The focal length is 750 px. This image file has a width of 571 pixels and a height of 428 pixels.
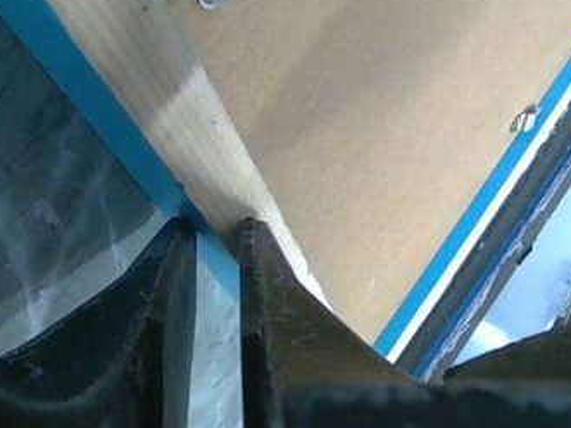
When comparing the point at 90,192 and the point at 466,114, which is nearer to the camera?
the point at 90,192

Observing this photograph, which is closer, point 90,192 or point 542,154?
point 90,192

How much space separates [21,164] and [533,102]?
9.47 inches

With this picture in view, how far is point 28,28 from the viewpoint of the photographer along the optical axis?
0.10 m

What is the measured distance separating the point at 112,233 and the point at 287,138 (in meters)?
0.04

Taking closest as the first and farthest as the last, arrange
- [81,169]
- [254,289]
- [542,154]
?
[254,289], [81,169], [542,154]

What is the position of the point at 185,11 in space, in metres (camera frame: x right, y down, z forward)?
(-0.016, -0.033, 0.119)

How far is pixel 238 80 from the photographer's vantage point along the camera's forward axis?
0.14 meters

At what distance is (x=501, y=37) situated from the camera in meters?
0.23

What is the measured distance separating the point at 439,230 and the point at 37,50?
0.20 meters

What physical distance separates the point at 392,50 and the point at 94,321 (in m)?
0.12

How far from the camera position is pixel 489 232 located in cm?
41.2

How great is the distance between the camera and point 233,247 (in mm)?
151

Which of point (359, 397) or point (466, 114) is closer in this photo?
point (359, 397)

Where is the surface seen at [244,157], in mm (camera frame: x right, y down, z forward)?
(-8, -11, 139)

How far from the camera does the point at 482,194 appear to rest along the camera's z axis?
0.30 metres

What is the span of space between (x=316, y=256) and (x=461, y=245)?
112 mm

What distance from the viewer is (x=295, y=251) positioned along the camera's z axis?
0.17 metres

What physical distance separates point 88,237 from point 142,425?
8.0cm

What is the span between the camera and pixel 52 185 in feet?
0.42

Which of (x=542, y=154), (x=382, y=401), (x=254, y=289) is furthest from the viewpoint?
(x=542, y=154)

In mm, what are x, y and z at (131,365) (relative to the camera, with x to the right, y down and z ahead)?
(-16, 16, 78)

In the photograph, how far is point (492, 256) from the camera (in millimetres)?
439
